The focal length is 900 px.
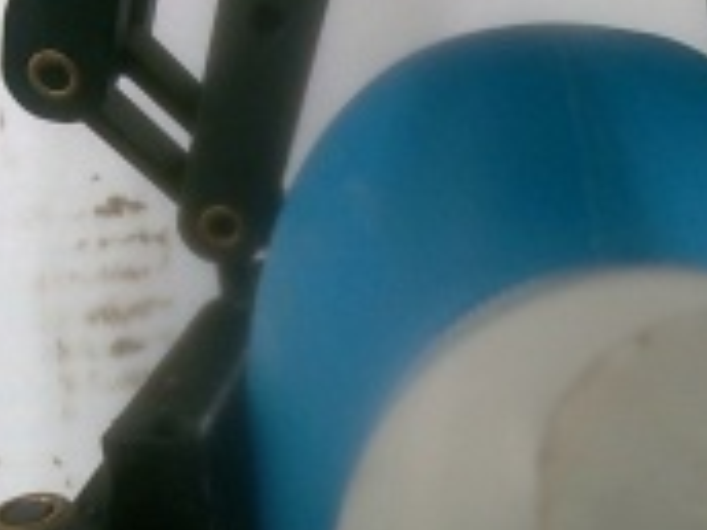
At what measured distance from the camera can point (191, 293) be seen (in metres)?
0.297

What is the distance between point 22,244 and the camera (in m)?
0.304

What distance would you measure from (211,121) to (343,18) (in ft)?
0.670

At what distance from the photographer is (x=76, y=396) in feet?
0.990

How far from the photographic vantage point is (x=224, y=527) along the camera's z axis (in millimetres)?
78

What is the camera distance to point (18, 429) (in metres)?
0.304

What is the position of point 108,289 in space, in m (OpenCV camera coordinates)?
(-0.078, 0.009, 0.301)

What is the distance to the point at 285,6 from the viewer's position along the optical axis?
92 mm

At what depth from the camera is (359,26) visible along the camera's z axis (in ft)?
0.960

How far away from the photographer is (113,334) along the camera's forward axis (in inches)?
11.84

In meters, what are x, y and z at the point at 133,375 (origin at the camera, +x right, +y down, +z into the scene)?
(-0.071, 0.037, 0.299)

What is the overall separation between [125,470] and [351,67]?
23.3 cm

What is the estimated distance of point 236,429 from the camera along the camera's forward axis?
0.081m

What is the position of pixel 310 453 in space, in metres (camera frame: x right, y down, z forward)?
(-0.003, 0.016, 0.074)
